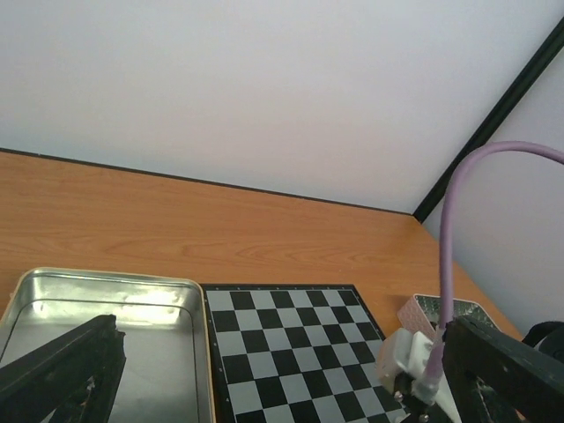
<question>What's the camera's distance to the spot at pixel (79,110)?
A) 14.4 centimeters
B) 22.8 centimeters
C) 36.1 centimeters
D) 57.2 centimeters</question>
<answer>D</answer>
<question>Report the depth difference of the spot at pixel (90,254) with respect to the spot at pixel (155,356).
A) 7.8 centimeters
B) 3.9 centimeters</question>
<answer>A</answer>
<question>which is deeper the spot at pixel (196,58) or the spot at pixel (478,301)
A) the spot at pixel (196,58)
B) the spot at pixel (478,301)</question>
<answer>B</answer>
